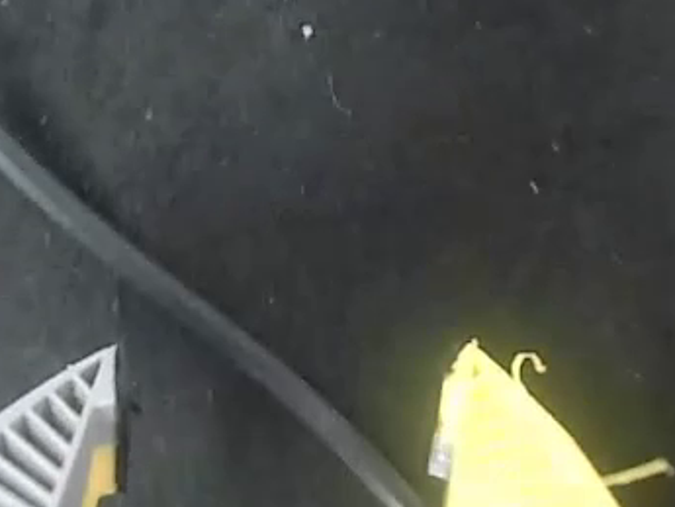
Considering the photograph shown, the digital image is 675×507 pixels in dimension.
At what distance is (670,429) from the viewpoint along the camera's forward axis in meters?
0.158

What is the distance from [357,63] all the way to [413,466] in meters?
0.068

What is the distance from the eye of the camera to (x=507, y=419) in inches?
4.57

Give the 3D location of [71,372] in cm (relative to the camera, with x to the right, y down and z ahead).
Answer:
(-3.5, 1.6, 11.5)

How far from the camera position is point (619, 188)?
0.521ft

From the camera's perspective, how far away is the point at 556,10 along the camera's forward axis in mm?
158

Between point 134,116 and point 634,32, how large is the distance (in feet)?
0.283

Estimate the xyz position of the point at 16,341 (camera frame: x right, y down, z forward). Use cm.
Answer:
(-5.3, 1.5, 14.2)

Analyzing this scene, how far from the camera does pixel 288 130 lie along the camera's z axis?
151 millimetres

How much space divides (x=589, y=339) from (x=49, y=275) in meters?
0.091

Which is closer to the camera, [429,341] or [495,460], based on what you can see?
[495,460]

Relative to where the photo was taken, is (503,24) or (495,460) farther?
(503,24)

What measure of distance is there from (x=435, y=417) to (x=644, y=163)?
0.183 feet

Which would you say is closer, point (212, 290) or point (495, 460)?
point (495, 460)

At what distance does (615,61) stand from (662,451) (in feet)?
0.216

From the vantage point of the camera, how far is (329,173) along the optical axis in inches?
5.96

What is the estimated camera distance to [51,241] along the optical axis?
144 mm

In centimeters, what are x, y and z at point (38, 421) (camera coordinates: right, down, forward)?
(-3.6, 2.1, 10.6)

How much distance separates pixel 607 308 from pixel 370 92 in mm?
54

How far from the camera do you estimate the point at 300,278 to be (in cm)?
15.0

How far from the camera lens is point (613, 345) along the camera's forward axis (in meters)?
0.157
